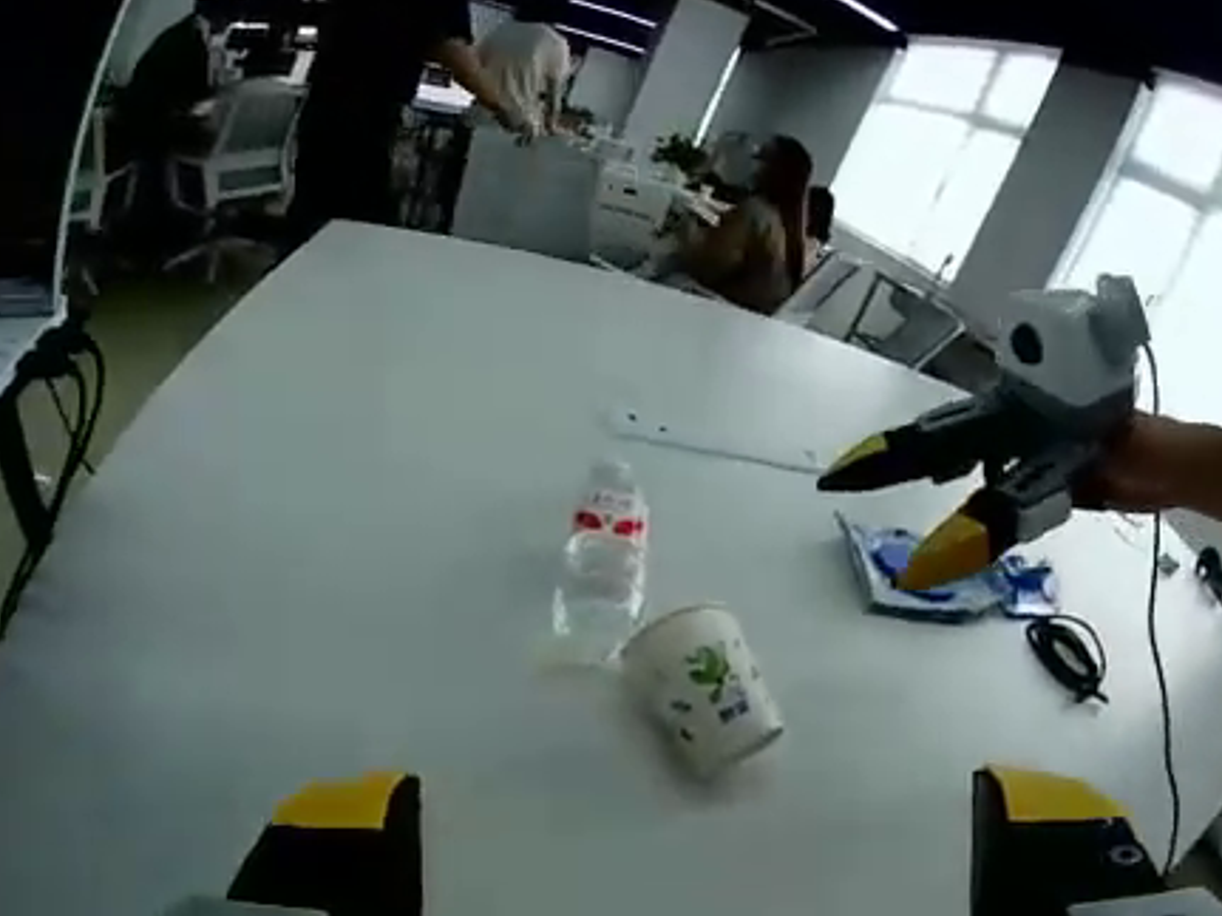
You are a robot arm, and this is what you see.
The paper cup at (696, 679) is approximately 6 cm in width.
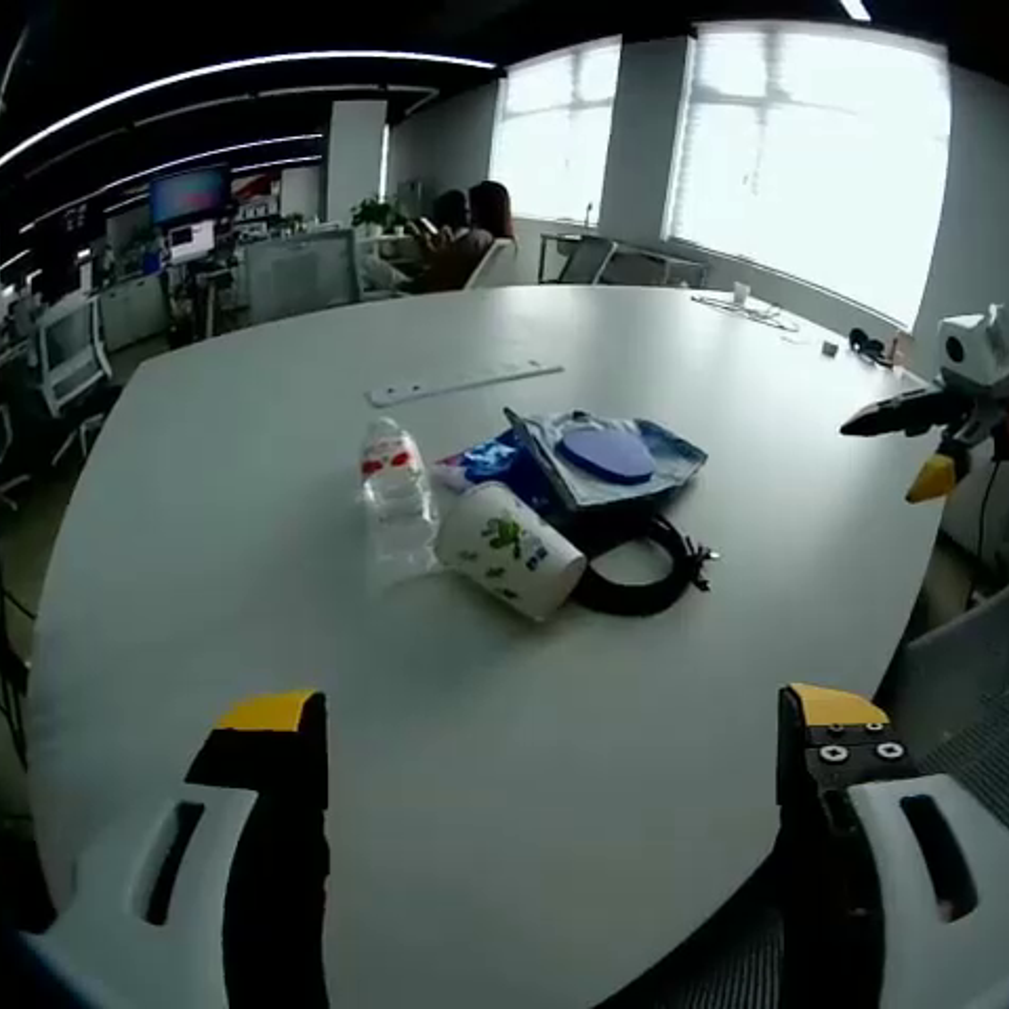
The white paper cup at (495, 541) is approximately 6 cm in width.
